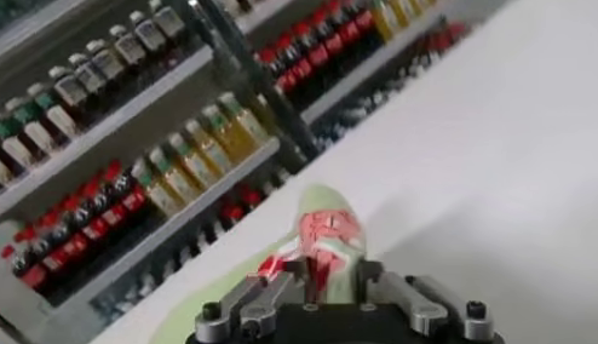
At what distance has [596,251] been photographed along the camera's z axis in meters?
0.227

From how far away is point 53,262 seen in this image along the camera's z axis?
1184 mm

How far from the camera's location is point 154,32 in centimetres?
122.0

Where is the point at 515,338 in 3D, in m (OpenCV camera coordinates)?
(0.119, 0.091, 0.216)

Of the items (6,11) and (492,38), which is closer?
(492,38)

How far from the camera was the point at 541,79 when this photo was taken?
42.1 centimetres

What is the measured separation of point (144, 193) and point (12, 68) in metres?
0.593

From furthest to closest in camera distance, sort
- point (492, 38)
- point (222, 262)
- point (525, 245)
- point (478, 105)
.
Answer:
1. point (492, 38)
2. point (222, 262)
3. point (478, 105)
4. point (525, 245)

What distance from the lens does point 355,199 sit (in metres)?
0.461

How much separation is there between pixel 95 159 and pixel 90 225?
345 mm

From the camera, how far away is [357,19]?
1.370m

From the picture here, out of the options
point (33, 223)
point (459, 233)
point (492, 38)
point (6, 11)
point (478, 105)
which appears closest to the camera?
point (459, 233)

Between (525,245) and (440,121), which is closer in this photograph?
(525,245)

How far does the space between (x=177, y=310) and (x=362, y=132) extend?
360 millimetres

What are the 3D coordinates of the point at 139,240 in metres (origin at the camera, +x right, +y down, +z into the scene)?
(-0.492, 0.211, 1.242)

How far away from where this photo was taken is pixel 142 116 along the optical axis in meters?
1.476

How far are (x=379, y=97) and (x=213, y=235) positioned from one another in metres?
0.749

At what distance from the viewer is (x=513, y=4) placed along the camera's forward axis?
681 mm

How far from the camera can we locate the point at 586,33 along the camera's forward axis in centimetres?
44.1

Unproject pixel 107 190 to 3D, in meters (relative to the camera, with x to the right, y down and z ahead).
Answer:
(-0.583, 0.057, 1.220)

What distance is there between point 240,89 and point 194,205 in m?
0.396

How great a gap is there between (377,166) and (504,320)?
28.2 centimetres

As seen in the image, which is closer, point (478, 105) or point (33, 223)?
point (478, 105)
